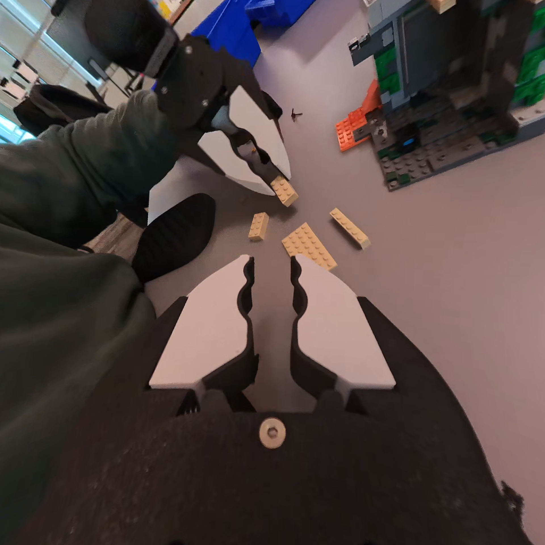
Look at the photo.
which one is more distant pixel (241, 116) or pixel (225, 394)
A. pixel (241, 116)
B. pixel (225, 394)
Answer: A
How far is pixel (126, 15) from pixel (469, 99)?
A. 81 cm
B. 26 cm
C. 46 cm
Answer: B
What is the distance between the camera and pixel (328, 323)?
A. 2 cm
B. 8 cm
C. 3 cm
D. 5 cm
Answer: B
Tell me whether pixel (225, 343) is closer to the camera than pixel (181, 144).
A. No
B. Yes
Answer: B
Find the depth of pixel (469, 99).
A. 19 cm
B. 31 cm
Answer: A
